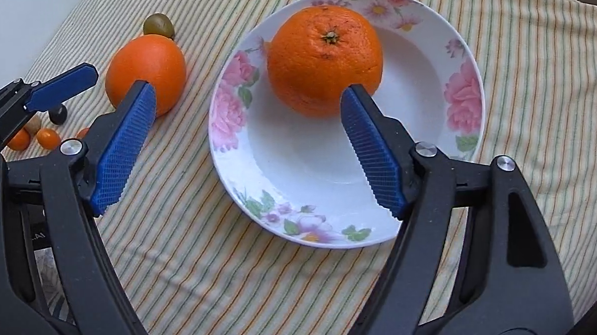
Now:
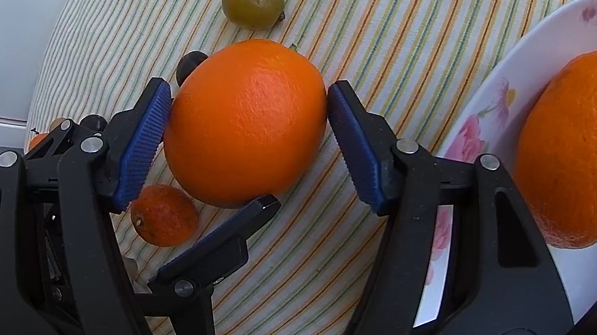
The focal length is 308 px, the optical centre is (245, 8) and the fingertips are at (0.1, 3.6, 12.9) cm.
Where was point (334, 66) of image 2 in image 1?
[195, 57]
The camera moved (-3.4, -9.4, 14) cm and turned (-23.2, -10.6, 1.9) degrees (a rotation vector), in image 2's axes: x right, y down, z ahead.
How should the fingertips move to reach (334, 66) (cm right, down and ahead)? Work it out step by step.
In image 1: (195, 57)
Lens distortion: small
Corrected for the turn = (195, 57) rotated by (23.2, 10.6, -1.9) degrees = (252, -69)
Parallax in y = -69 - 66 = -135 px
Pixels from centre = -69 - 8 = -77 px
Depth = (focal length * move down - pixels from centre * move ahead) / parallax = (308 * (-9.4) - (-77) * 14) / (-135) = (-2895.2 - (-1078)) / (-135) = -1817.2 / (-135) = 13.5 cm
Right of the camera: about 4.1 cm
Down from the camera: about 2.6 cm
From the fingertips = (right, down, depth) - fingertips = (4.1, 2.6, 13.5) - (0.1, 3.6, 12.9) = (4.0, -1.0, 0.6) cm
Between the fingers? maybe
